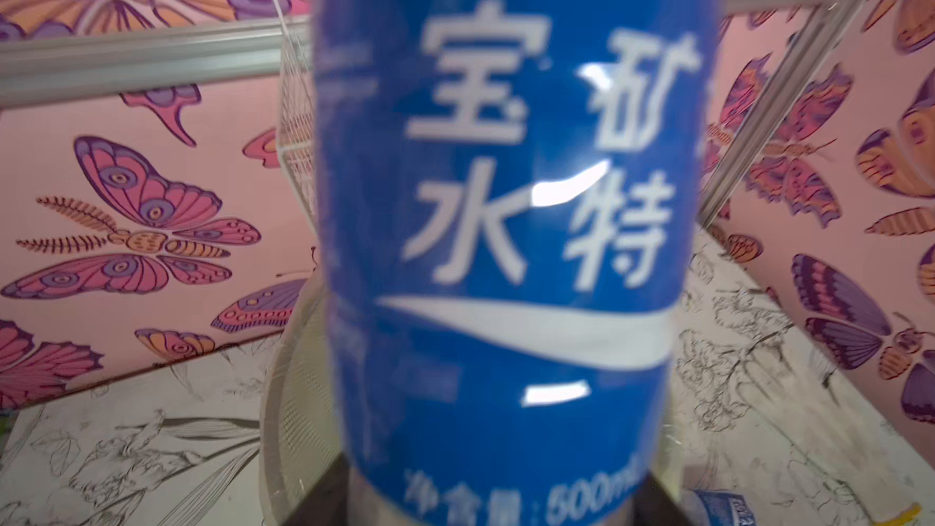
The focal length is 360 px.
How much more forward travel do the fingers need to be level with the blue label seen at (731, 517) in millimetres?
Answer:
Around 146 mm forward.
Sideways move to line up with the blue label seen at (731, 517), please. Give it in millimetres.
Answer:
It comes to 254 mm to the right.
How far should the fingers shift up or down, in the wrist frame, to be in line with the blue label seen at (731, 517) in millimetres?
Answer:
Go 327 mm down.
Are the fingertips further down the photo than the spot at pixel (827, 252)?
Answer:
Yes.
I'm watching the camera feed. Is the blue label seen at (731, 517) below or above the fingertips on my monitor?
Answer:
The blue label seen at (731, 517) appears below the fingertips in the picture.
